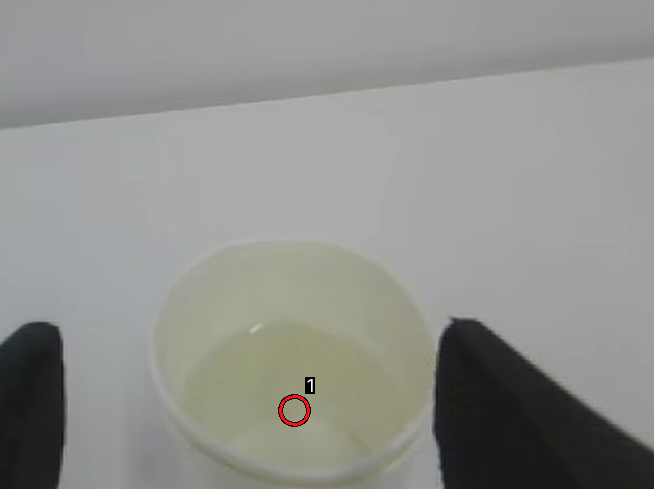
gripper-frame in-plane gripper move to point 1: 1.5 cm to the right and 7.5 cm down.
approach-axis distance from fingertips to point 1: 8.9 cm.
